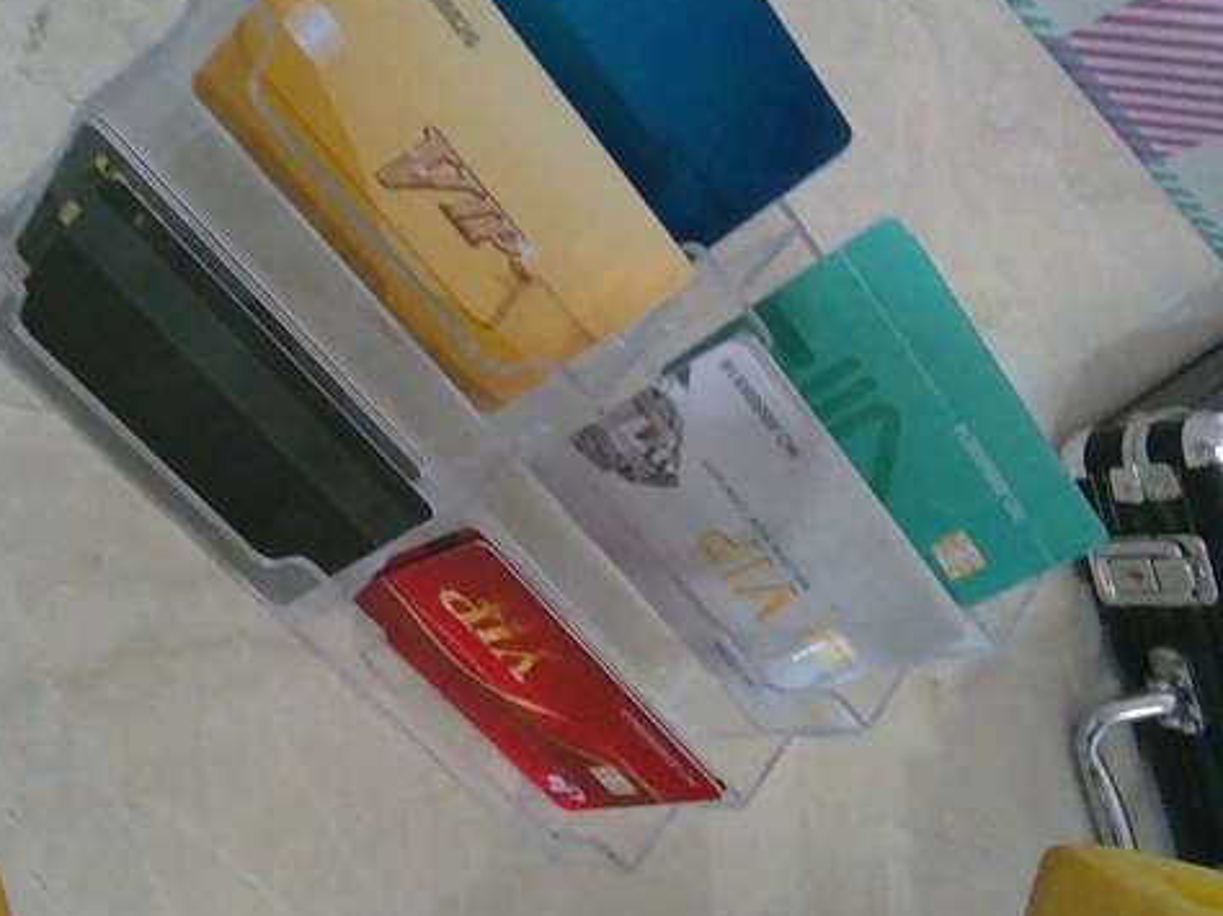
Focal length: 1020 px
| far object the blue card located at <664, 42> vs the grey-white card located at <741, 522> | grey-white card |
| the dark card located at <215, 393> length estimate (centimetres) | 9 |
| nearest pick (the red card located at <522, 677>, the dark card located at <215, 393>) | dark card |
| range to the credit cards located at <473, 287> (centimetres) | 20 |
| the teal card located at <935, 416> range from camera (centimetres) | 21 |
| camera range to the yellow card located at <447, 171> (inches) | 7 |
